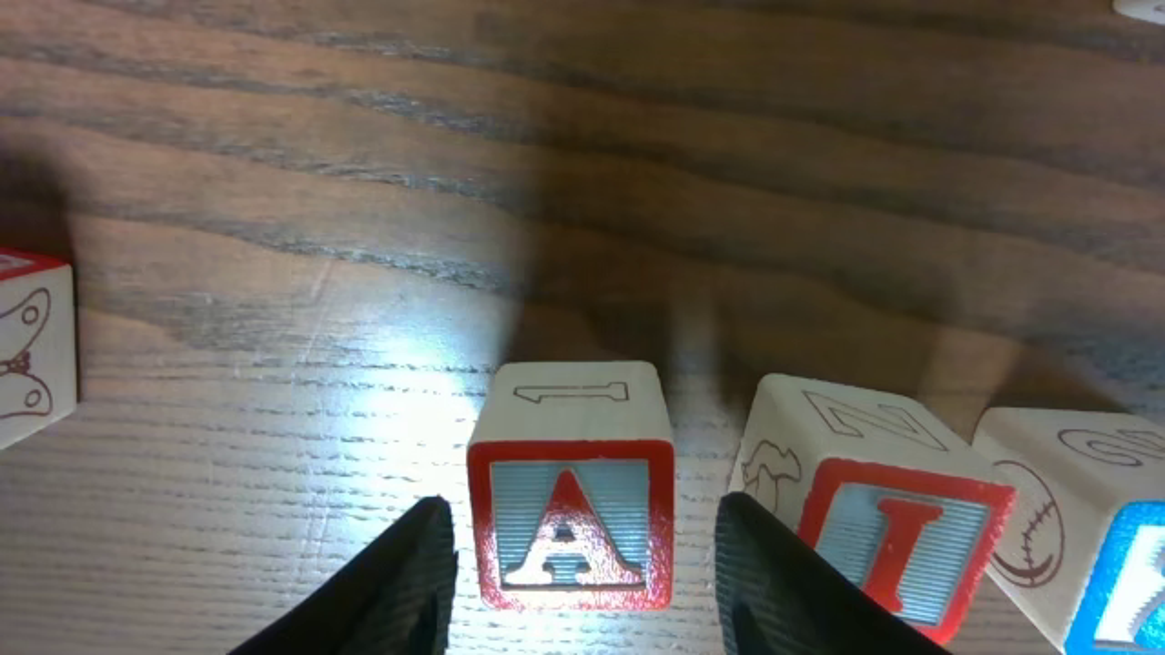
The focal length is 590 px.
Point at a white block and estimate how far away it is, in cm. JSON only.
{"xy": [39, 342], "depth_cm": 10.3}
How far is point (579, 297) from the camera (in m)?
0.106
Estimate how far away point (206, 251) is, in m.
0.106
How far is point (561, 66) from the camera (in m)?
0.095
